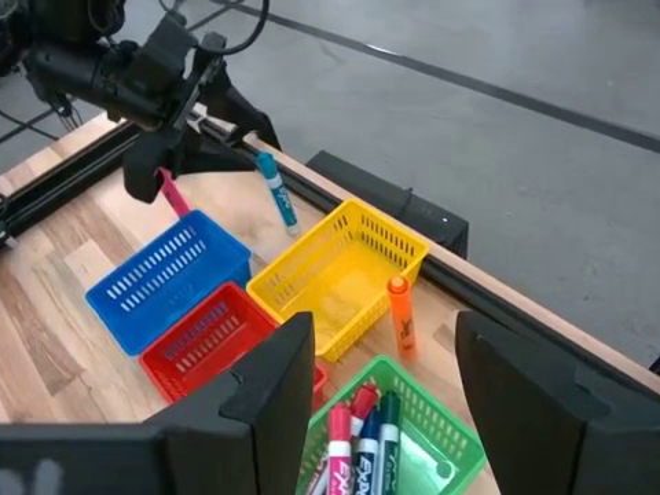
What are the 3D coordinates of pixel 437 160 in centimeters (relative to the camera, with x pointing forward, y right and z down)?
(180.3, 44.1, -35.5)

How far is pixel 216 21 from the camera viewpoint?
298.8 centimetres

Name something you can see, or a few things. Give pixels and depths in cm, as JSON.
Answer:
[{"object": "marker", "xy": [275, 191], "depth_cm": 49.4}]

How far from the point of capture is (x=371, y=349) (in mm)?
438

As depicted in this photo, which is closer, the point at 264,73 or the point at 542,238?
the point at 542,238

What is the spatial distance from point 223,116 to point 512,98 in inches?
71.29

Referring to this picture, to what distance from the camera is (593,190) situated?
1.559 metres

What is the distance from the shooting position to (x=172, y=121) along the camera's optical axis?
1.335 ft

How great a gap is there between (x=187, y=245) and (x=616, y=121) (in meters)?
1.859

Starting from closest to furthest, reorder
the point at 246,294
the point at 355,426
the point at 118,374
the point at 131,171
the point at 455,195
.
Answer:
1. the point at 355,426
2. the point at 131,171
3. the point at 246,294
4. the point at 118,374
5. the point at 455,195

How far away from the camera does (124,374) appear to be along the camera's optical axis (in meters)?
0.477

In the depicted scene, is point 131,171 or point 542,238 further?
point 542,238

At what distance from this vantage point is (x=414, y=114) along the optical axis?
2.011m

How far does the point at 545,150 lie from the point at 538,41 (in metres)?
0.809

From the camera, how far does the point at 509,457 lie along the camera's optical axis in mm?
79

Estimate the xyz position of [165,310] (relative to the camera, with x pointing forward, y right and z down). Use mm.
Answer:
(516, -188, 72)

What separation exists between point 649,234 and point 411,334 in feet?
4.617

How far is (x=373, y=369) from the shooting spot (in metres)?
0.367
